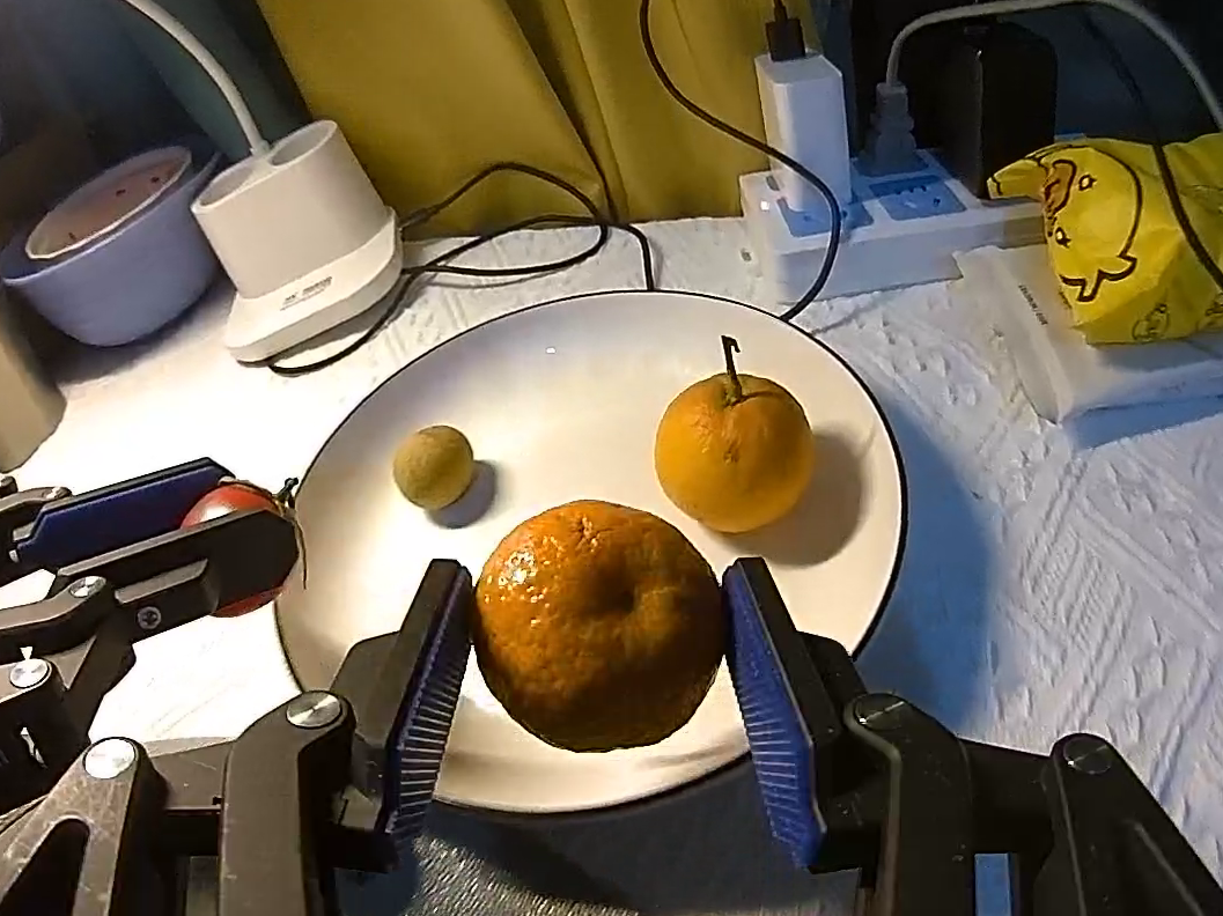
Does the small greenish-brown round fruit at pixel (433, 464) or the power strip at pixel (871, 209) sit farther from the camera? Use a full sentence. Of the small greenish-brown round fruit at pixel (433, 464) and the power strip at pixel (871, 209), the more distant from the viewpoint is the power strip.
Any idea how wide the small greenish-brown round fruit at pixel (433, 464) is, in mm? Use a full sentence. The small greenish-brown round fruit at pixel (433, 464) is roughly 28 millimetres across.
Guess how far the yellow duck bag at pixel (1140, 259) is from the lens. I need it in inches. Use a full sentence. The yellow duck bag at pixel (1140, 259) sits 6.7 inches from the camera.
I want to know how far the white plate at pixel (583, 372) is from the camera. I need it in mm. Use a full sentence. Seen from the camera, the white plate at pixel (583, 372) lies at a depth of 249 millimetres.
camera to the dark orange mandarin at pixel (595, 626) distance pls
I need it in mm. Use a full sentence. From the lens, the dark orange mandarin at pixel (595, 626) is about 103 millimetres away.
